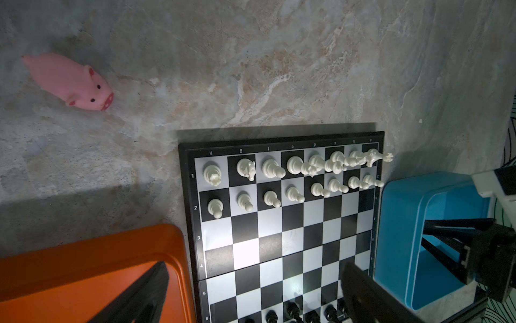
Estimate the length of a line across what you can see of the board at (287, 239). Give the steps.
Real span ≈ 21.0 cm
Edge pixels: (281, 137), (291, 301)
Apparent span = √((291 − 281)² + (301 − 137)²) = 164 px
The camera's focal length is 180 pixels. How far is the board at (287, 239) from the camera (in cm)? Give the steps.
Distance from the camera = focal length × real span / apparent span = 180 × 21.0 / 164 = 23.0 cm
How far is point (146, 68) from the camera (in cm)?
17.1
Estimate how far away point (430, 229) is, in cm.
27.7
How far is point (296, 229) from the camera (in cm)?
23.6
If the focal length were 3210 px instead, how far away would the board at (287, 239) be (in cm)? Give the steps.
Distance from the camera = focal length × real span / apparent span = 3210 × 21.0 / 164 = 411.0 cm
